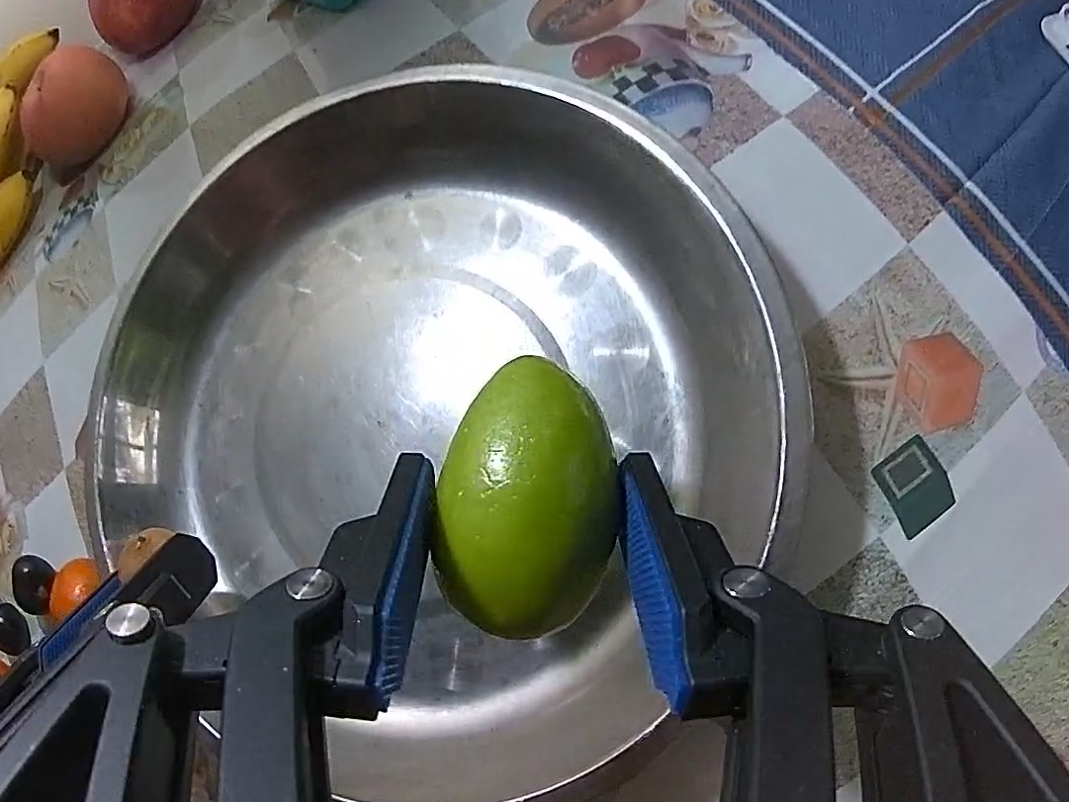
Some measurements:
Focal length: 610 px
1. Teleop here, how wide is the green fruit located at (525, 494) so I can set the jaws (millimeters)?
34 mm
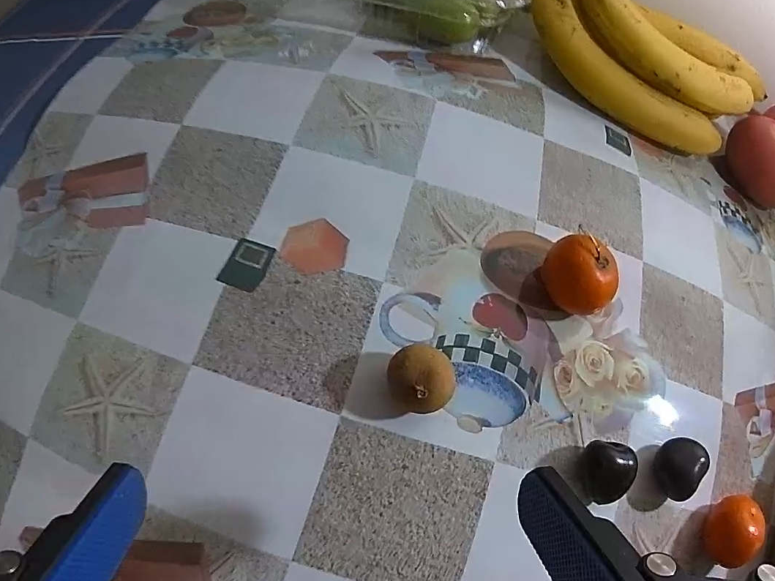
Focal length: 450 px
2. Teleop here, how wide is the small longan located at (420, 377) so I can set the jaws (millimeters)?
26 mm
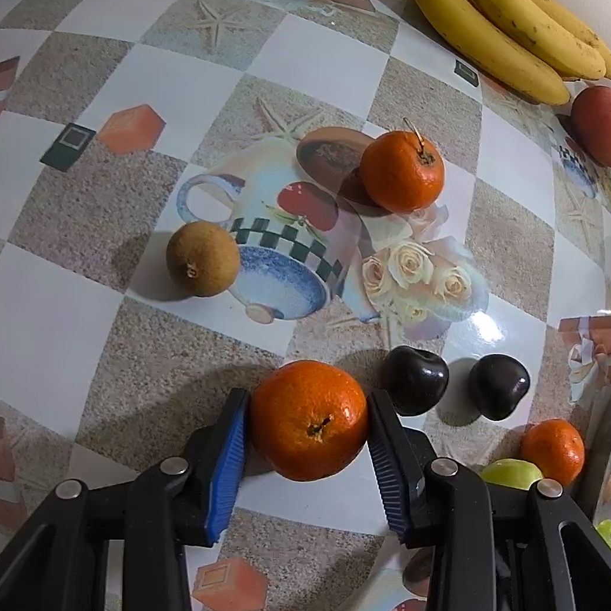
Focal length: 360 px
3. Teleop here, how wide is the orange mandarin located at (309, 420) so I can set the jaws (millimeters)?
36 mm
